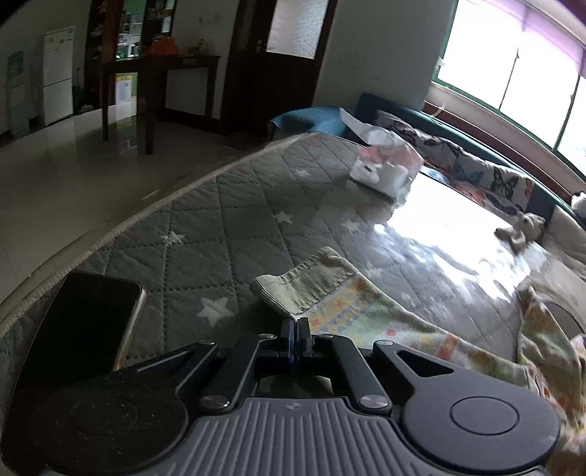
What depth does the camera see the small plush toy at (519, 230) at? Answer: 15.7 inches
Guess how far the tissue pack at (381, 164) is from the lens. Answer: 14.3 inches
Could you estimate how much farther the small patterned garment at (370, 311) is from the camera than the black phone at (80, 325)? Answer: 2.2 inches
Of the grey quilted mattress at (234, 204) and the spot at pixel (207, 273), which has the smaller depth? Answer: The spot at pixel (207, 273)
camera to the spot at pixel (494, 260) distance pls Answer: 12.9 inches
